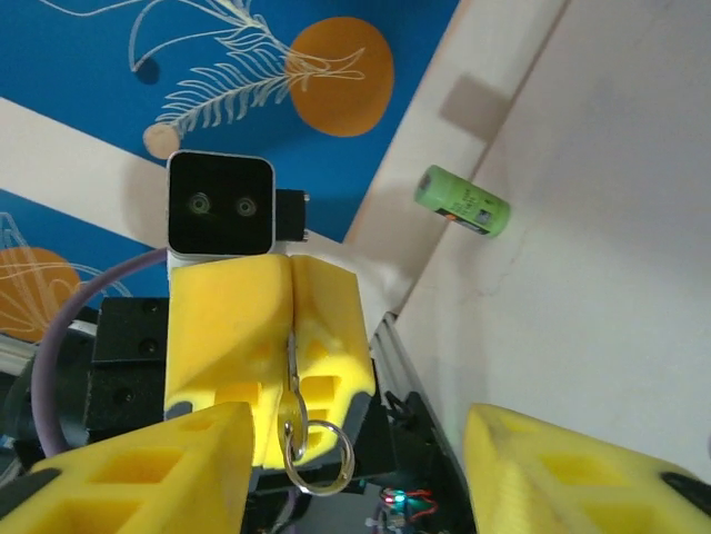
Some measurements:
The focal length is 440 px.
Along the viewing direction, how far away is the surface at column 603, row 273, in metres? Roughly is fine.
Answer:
That's 0.36 metres.
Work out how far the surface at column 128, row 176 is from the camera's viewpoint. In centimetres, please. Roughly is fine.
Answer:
I'd say 64 centimetres.
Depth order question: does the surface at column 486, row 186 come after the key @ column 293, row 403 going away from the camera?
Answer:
yep
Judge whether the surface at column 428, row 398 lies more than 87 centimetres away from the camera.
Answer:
nope
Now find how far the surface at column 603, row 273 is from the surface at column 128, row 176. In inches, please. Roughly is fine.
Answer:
Around 25 inches.
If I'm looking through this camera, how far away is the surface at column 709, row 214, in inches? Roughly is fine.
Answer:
Around 12 inches.
